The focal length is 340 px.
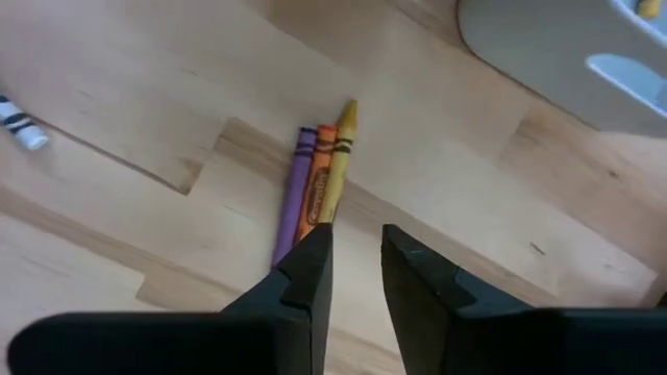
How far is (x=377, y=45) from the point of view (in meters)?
0.157

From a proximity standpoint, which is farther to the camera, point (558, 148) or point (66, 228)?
point (558, 148)

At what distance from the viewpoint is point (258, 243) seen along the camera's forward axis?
0.166 m

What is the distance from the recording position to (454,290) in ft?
0.216

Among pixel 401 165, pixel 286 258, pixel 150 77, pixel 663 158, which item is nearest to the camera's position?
pixel 286 258

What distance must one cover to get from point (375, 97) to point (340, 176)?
4.2cm

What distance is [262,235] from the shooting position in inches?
6.52

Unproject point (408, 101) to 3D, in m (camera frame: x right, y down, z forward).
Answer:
(0.037, -0.041, 0.164)

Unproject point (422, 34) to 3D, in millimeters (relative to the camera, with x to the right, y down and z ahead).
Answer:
(43, -72, 159)

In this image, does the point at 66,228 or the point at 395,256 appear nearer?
the point at 395,256

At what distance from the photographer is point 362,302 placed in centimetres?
18.0

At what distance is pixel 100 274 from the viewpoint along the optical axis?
0.158m

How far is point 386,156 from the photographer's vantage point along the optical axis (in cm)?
16.7

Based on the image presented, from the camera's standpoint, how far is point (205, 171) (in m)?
0.156

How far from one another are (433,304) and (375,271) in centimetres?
11.2

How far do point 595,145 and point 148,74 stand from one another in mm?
228

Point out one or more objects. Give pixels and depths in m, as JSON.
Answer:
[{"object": "whitish crayon", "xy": [16, 119], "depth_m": 0.136}]

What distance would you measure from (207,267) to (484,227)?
0.145m
